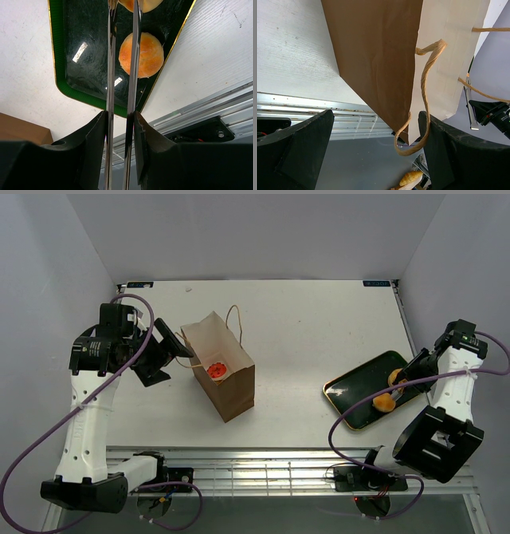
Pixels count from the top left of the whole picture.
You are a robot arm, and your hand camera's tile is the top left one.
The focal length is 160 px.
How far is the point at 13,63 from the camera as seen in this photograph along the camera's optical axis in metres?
0.338

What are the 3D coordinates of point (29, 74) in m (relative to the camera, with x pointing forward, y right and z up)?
(0.349, -0.221, 0.052)

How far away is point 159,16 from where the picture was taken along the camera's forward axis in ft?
0.681

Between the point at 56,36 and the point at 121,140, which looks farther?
the point at 121,140

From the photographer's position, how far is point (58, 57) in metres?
0.276

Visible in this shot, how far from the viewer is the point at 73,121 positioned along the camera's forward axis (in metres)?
0.429

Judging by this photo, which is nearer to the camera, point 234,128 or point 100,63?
point 100,63

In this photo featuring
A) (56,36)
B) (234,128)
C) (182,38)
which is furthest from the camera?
(234,128)

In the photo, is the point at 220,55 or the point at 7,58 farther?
the point at 7,58

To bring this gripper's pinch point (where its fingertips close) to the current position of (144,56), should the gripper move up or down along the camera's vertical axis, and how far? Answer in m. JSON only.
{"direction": "up", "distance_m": 0.071}

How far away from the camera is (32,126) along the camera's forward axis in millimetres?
495

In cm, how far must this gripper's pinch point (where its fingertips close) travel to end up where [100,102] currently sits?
19.2

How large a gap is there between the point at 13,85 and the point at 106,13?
0.326 metres

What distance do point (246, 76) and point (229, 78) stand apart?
2.2 centimetres

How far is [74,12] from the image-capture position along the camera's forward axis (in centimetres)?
23.1

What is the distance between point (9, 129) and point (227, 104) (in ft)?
1.929

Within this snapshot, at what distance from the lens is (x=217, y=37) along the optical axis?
208 mm

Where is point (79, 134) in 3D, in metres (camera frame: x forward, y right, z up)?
(0.088, -0.027, -0.021)

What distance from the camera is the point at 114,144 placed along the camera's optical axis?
0.463 metres

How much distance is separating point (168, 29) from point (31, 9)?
0.219 metres

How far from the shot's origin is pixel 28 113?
46.4 cm

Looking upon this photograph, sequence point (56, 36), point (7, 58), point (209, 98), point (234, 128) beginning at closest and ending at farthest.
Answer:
1. point (56, 36)
2. point (209, 98)
3. point (234, 128)
4. point (7, 58)

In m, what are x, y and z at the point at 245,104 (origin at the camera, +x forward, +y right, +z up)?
(0.265, 0.206, -0.012)

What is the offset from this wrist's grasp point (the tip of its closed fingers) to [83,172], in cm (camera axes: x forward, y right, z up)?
(-9.2, -1.0, -1.1)

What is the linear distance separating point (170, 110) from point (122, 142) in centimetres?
18.9

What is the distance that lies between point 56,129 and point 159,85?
365mm

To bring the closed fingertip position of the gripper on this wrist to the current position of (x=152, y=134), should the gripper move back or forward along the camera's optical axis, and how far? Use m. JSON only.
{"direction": "back", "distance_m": 0.059}
